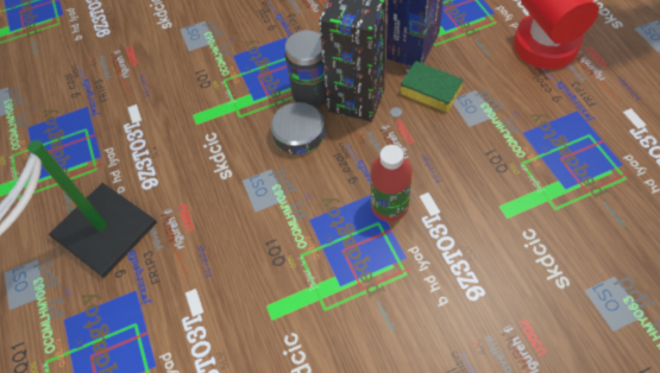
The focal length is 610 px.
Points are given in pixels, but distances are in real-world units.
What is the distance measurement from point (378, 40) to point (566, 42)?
335 millimetres

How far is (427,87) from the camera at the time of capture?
99.0cm

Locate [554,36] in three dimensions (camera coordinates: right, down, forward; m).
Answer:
(0.360, -0.241, 0.959)

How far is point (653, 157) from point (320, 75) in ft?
1.738

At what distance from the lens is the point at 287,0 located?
115.9cm

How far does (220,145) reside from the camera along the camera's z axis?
3.250ft

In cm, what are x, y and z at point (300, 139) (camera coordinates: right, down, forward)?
(-4.6, -7.3, 94.3)

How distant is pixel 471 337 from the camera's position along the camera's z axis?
802 millimetres

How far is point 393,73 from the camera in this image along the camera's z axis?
1047 millimetres

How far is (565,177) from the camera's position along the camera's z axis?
0.918 metres

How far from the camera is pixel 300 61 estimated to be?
92.0cm

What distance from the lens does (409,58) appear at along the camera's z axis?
1.037 metres
